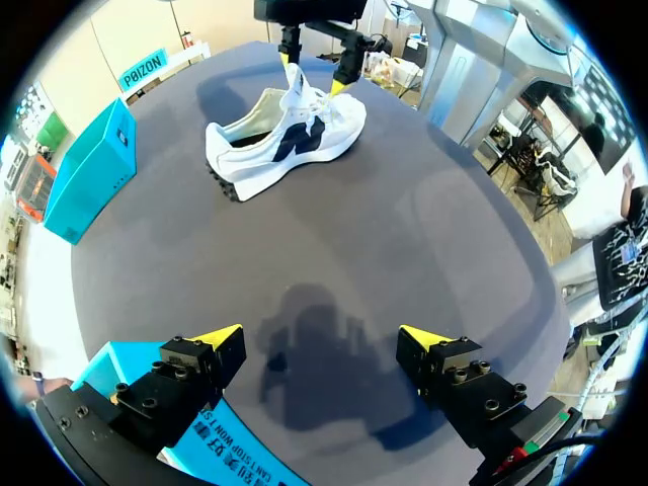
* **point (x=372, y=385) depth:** 228 mm
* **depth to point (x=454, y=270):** 280 mm
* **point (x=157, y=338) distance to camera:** 234 mm
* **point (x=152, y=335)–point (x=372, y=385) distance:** 332 mm
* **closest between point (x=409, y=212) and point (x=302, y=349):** point (x=302, y=349)
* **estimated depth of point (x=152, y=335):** 235 mm
